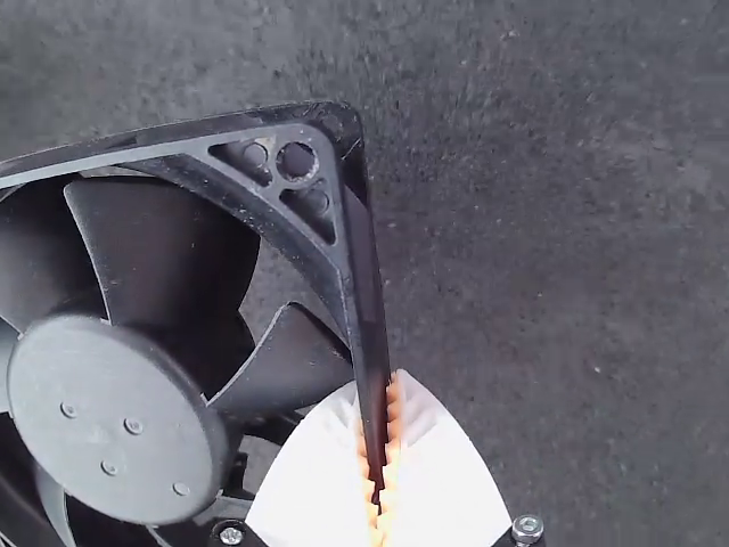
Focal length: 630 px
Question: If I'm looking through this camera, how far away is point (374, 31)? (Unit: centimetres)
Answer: about 16.3cm

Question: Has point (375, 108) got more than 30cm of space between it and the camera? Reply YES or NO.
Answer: NO

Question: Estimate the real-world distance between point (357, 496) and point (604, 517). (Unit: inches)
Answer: about 5.2in

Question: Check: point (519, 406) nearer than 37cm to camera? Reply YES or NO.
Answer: YES

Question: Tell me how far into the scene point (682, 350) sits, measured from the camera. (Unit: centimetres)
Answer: about 17.7cm

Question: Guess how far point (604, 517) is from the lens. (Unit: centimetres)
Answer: about 19.8cm

